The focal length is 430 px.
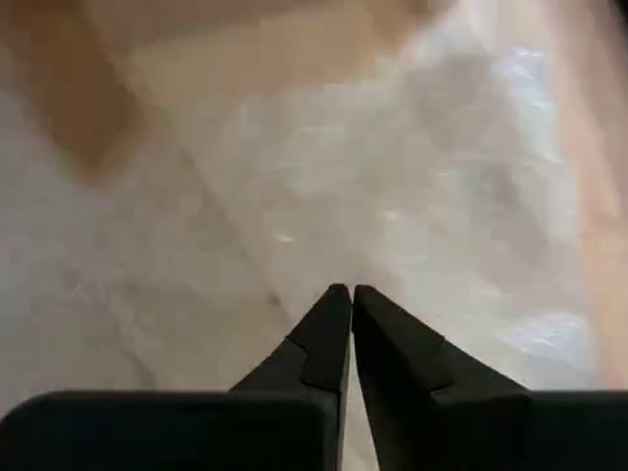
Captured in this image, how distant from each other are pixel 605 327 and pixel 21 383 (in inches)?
9.36

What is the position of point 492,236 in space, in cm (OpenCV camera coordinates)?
(7.7, 0.0, 18.0)

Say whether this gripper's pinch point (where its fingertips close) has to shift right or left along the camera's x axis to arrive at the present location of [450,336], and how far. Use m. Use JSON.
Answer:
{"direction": "right", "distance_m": 0.042}

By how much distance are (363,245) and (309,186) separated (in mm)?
30

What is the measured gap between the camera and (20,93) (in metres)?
0.12

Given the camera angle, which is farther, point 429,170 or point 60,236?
point 429,170

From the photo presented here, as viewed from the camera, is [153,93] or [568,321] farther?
[568,321]

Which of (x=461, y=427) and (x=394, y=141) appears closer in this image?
(x=461, y=427)

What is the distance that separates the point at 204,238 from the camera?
138 mm

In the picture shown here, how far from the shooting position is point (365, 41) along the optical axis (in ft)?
0.54

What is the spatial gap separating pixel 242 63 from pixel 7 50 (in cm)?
6.8

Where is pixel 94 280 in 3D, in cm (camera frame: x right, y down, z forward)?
(-6.4, 1.3, 12.6)

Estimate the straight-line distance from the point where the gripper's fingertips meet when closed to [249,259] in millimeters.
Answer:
49

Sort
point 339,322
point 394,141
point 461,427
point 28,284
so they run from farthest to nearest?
1. point 394,141
2. point 28,284
3. point 339,322
4. point 461,427

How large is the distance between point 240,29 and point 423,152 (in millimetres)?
82

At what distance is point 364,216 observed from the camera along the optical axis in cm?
15.9

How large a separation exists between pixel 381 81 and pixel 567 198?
0.11 metres

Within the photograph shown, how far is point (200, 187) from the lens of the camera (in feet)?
0.45

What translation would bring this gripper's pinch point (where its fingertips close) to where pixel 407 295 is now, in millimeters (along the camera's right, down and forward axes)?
(23, 4, 54)

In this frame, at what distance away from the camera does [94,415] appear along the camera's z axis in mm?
34

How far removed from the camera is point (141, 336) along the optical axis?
129mm

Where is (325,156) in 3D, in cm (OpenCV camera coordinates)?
(0.4, -2.9, 15.4)

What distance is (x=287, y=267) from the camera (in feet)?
0.48

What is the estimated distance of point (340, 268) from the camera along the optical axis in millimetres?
154

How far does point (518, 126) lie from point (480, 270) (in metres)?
0.07

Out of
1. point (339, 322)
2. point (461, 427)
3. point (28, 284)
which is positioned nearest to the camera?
point (461, 427)

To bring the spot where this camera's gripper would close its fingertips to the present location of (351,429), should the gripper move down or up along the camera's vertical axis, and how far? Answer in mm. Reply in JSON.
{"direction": "down", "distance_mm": 51}
